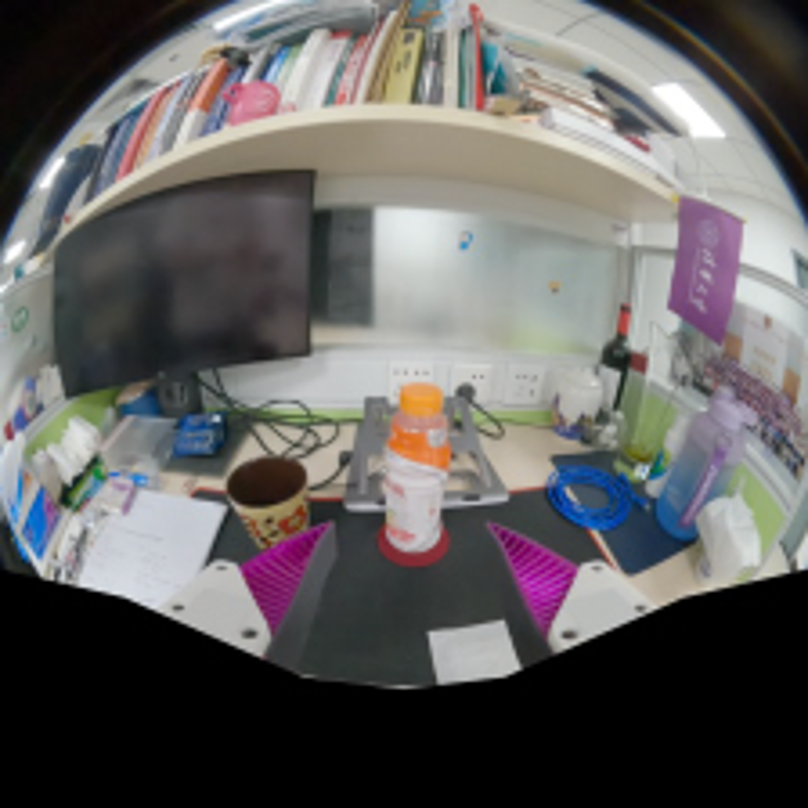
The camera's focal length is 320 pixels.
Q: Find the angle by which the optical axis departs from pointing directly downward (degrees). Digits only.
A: 65
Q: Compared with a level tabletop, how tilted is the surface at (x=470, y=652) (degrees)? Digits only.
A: 0
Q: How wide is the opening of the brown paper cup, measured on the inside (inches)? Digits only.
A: 3.3
